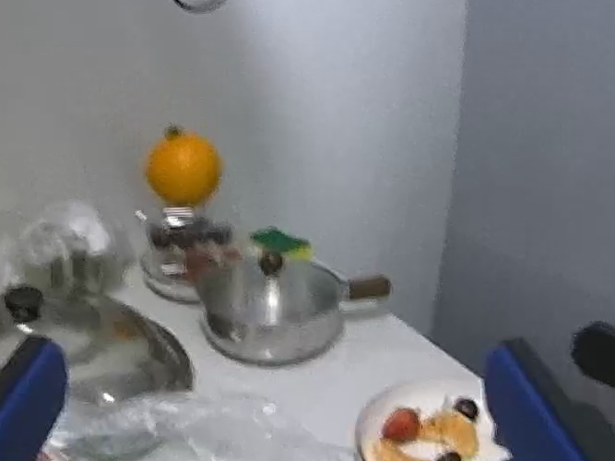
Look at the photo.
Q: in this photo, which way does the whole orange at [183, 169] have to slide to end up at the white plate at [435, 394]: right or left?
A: right
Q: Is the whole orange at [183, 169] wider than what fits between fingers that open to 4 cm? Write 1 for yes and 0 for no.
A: 1
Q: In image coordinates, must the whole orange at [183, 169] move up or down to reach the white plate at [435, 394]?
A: down
